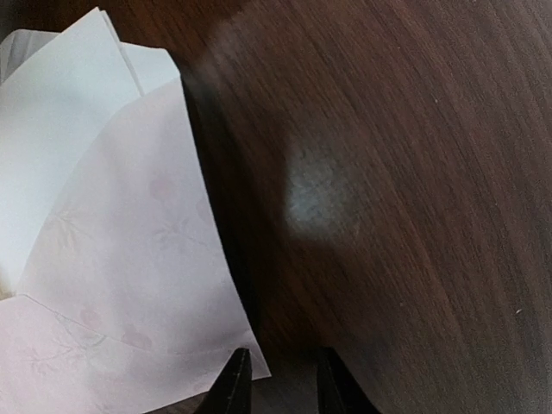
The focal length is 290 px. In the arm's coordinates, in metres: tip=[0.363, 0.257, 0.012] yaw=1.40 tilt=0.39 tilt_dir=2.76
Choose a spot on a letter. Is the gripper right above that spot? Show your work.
Letter: at (52, 111)
Spot straight below the gripper: (284, 358)
Gap right in the image ≈ -0.085 m
Gap up in the image ≈ 0.092 m
Image right, in the arm's axes = (cos(yaw), sin(yaw)) = (cos(1.40), sin(1.40)) = (0.170, 0.985)
Image up, in the arm's axes = (-sin(yaw), cos(yaw)) = (-0.985, 0.170)
Move = gap right × image right + gap up × image up = -0.085 × (0.170, 0.985) + 0.092 × (-0.985, 0.170) = (-0.105, -0.068) m
Target = tip + move = (0.363, 0.257) + (-0.105, -0.068) = (0.258, 0.189) m
Length of the move = √((-0.105)² + (-0.068)²) = 0.125 m
Lined up (within 0.02 m)? 0.125 ≥ 0.02, so no
